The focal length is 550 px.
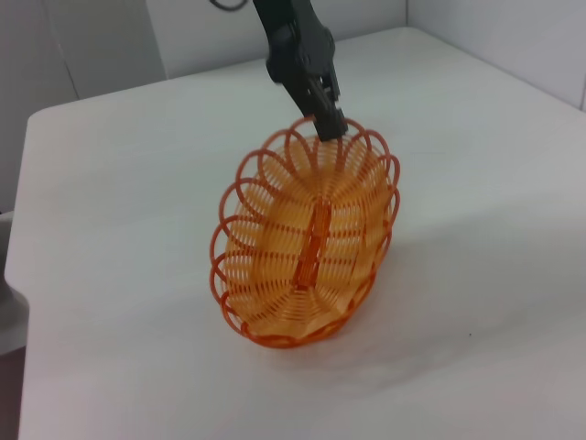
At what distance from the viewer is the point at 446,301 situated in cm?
39.8

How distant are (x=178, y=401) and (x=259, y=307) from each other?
0.080 metres

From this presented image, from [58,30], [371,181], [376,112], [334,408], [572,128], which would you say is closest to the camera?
[334,408]

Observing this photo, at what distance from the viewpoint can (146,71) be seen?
115.1cm

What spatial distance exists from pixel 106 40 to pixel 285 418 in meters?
0.971

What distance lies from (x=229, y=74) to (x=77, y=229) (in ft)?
1.312

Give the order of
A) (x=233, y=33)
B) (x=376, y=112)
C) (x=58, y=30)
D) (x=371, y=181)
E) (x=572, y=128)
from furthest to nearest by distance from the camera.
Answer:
(x=58, y=30) → (x=233, y=33) → (x=376, y=112) → (x=572, y=128) → (x=371, y=181)

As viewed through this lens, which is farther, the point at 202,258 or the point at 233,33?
the point at 233,33

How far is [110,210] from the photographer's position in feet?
1.839

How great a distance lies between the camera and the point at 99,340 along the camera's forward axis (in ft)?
1.345

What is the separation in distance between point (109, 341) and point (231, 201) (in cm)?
18.8

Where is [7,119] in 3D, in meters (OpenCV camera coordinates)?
(-0.585, -0.204, 1.125)

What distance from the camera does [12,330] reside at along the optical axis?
74.1 cm

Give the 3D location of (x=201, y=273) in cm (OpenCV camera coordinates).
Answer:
(-8.0, 4.3, 45.8)

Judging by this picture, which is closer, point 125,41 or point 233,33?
point 233,33

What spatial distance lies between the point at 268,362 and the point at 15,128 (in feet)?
3.249

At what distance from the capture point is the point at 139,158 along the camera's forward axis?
65.0cm

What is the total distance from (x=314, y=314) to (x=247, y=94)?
0.459 m

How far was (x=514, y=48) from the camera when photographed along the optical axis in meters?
0.694

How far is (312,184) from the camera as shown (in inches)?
16.68

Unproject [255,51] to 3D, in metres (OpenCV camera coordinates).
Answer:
(-0.070, -0.269, 0.884)

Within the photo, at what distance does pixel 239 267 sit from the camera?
396mm

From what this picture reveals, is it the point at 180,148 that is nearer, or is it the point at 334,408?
the point at 334,408
